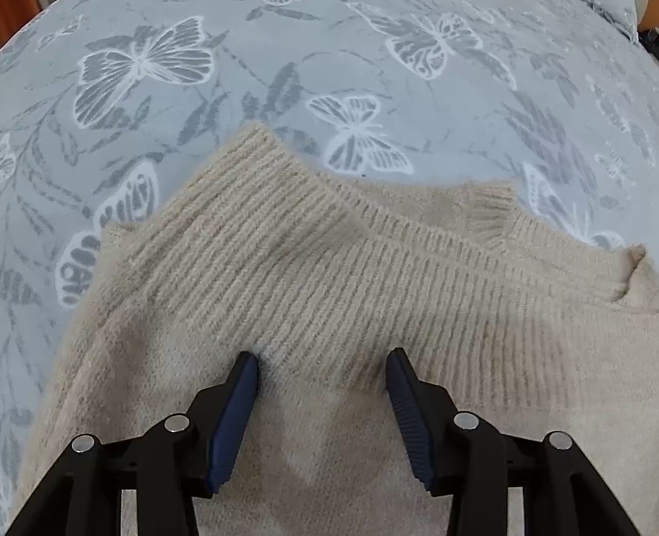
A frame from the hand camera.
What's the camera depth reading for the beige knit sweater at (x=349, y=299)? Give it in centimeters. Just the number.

13.3

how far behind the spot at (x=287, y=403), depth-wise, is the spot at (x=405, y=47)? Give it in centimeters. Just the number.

10.2

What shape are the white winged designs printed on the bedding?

They are shaped like butterflies with spread wings.

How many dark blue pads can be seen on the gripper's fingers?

Two pads

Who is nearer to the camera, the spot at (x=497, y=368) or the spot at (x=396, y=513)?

spot at (x=396, y=513)

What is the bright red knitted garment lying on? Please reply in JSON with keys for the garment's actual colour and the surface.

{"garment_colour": "beige, not bright red", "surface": "grey-blue patterned bedding"}

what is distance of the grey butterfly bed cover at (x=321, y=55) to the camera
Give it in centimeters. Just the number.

20.0

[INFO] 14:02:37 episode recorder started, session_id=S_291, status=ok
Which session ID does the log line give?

S_291

